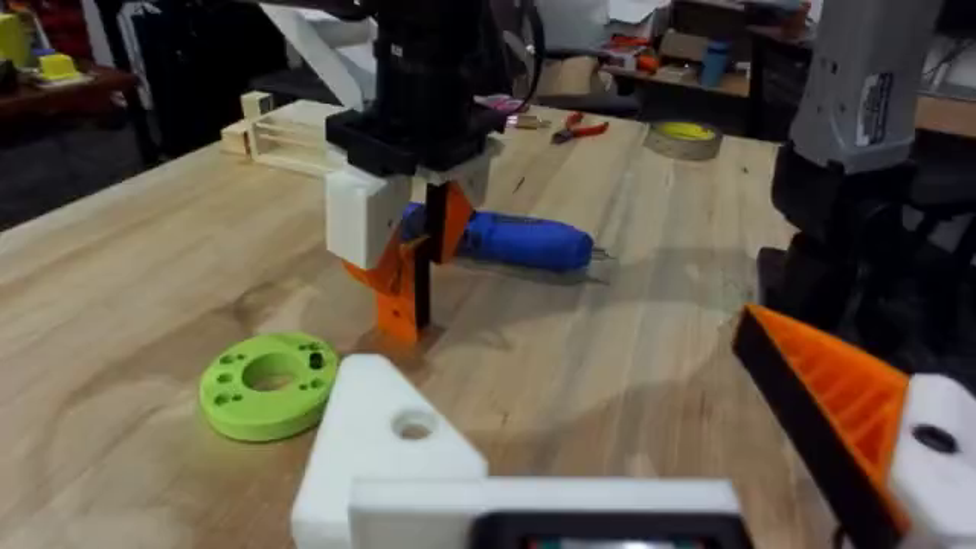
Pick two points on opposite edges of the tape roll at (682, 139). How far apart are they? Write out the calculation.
Physical size ≈ 10.4 cm
Opposite edges: (645, 140), (720, 140)
Size in the image = 720 - 645 = 75 px
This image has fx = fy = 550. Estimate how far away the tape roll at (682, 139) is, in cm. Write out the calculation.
Distance from the camera = focal length · physical size / size in the image = 550 · 10.4 / 75 = 76.3 cm
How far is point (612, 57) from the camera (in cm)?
218.9
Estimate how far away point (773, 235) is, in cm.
61.5
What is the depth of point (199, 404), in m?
0.368
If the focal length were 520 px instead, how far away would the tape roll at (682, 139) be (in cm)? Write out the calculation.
Distance from the camera = focal length · physical size / size in the image = 520 · 10.4 / 75 = 72.1 cm
